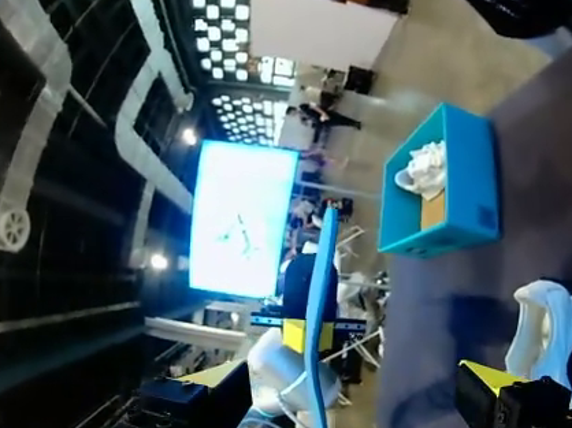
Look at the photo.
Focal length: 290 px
<question>From the camera's viewpoint, is the white wad at (x=423, y=171) closer in than the spot at (x=148, y=104)?</question>
<answer>yes</answer>
<question>Kindly provide the distance between the white wad at (x=423, y=171) and the spot at (x=190, y=167). Measure in feet. Round it.</question>
<answer>around 24 feet</answer>
<question>How far away from the viewer does the spot at (x=115, y=334) sit in feet? Round it.</question>
<answer>around 17 feet</answer>
<question>Along the viewing direction, how far away is the spot at (x=190, y=167) in feet? Round it.</question>
<answer>around 24 feet</answer>
<question>How much is the distance from the spot at (x=204, y=231) to the spot at (x=400, y=127) in feet? Round it.</question>
<answer>around 9 feet</answer>
<question>So how far away from us is the spot at (x=400, y=127) in this picture in feet? Round it.</question>
<answer>around 11 feet</answer>
